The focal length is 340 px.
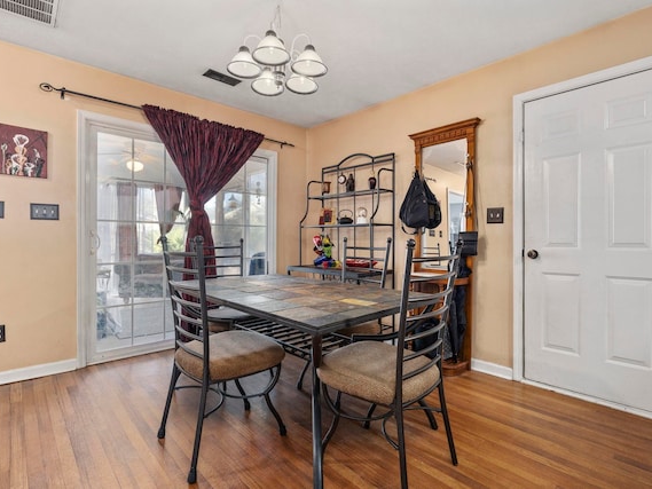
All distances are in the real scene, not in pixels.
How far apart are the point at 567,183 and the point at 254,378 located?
2651mm

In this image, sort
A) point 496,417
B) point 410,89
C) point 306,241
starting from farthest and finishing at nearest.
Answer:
1. point 306,241
2. point 410,89
3. point 496,417

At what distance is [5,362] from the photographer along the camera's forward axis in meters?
2.54

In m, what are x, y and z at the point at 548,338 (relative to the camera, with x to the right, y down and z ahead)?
(1.59, 0.67, 2.43)

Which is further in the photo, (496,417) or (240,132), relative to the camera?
(240,132)

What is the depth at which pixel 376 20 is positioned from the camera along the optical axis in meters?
2.20

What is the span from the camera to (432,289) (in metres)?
2.87

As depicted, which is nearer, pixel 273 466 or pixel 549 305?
pixel 273 466

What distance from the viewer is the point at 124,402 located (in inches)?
87.4

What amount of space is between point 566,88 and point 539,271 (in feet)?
4.23

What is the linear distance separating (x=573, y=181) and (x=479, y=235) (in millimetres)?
740

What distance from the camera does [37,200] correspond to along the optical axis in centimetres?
266

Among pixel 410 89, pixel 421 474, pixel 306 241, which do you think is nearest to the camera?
pixel 421 474

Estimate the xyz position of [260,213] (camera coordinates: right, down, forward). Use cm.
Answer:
(-77, -37, 407)

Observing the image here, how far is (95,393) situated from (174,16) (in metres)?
2.54

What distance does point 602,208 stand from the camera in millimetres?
2204

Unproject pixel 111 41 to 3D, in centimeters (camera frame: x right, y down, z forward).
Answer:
(-155, -147, 251)

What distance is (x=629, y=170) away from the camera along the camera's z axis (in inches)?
82.6

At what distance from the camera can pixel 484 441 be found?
1.78m

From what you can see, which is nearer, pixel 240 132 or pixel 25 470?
pixel 25 470

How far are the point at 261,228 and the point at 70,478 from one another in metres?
2.86

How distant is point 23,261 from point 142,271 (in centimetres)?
84

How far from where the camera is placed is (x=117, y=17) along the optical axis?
2.24 m
